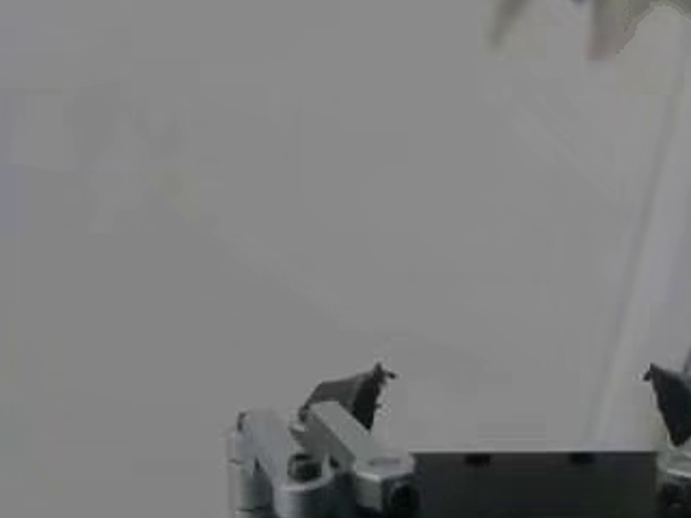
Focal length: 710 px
From where this photo was taken, how far away is the spot at pixel (422,210)? Give it in meters. 0.67
From where this photo was taken, how far away is the spot at pixel (100,251)? Give it in meters. 0.69
From where this photo was taken, how far away is the spot at pixel (199,22)? Give it in meters. 0.68
From where this photo was taken, how far away is the spot at pixel (301,130)? Give it in meters. 0.67
From where this photo was taken, how far away is the spot at pixel (212,402)? Give it in meters. 0.68
From where this photo was taken, how far away is the spot at pixel (685,344)? Give it in meters. 0.47
What's the depth to the spot at pixel (109,365)? Give it in meters. 0.69
